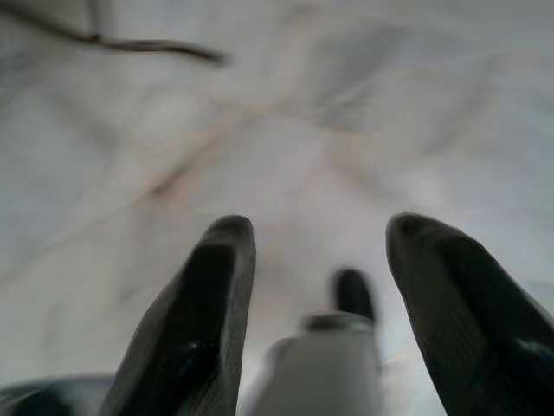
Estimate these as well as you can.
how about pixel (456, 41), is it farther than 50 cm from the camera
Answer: yep
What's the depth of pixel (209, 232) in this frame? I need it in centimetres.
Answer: That's 8.3 cm.
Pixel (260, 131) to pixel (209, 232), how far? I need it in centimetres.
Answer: Close to 68.2 cm.
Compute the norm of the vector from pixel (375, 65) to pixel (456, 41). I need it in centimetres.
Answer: They're about 19.4 cm apart.
